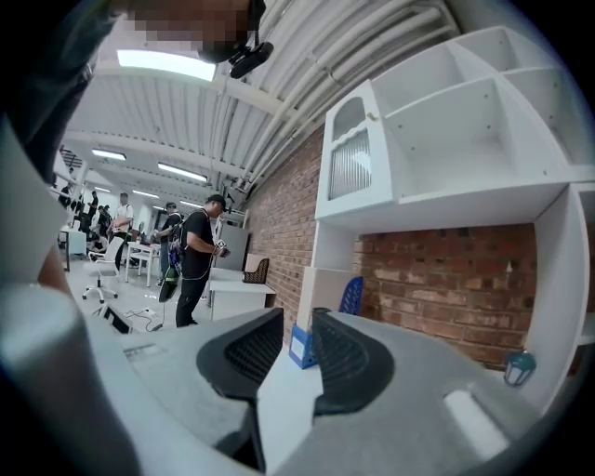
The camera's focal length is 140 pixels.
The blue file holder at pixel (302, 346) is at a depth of 0.36 m.
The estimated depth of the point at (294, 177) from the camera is 1.56 m.
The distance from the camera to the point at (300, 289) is 1.03 m.
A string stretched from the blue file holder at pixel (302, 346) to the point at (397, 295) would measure 0.42 m.
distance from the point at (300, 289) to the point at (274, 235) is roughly 0.81 m
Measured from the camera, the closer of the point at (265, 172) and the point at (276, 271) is the point at (276, 271).
